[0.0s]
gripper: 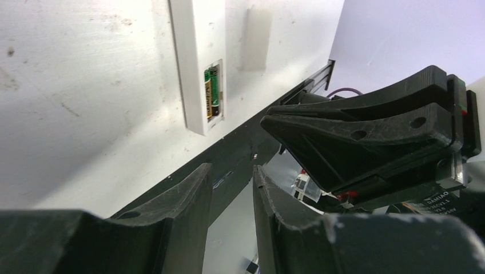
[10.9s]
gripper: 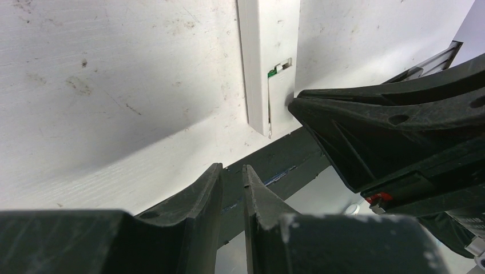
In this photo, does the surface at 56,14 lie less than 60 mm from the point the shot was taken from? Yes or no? no
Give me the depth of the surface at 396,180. 146 mm
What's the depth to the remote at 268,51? 156 mm
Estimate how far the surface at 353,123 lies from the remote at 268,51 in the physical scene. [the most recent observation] 70 mm
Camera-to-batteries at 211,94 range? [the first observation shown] 204 mm
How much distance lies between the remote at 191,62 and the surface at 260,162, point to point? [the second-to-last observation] 294 mm
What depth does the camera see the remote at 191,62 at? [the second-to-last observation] 173 mm
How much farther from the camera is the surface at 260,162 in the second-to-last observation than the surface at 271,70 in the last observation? 274 mm
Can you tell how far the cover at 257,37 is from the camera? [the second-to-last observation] 278 mm
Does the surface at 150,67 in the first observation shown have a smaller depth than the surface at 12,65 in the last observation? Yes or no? no
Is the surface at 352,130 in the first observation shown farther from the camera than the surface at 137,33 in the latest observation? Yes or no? yes
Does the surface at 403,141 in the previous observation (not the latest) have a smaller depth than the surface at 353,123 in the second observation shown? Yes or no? yes
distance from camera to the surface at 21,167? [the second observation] 118 mm
